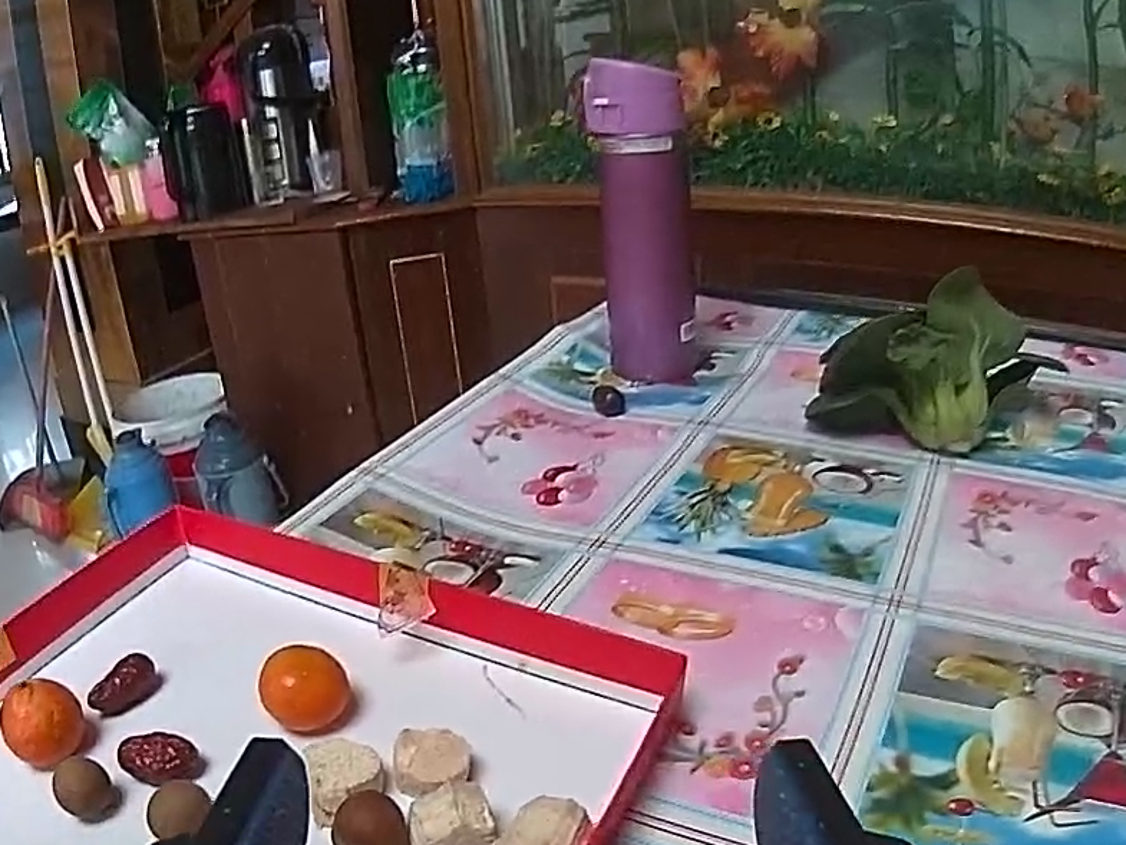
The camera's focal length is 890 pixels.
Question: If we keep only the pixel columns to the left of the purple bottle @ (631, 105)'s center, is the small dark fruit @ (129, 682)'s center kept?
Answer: yes

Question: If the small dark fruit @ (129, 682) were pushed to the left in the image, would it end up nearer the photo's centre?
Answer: no

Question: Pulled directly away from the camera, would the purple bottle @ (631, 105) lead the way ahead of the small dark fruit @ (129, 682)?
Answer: yes

